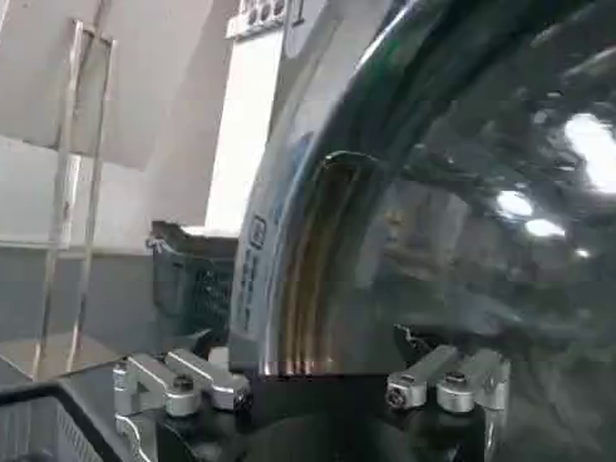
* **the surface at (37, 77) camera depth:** 117 cm
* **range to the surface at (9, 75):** 112 cm
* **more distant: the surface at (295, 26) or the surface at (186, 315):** The surface at (186, 315)
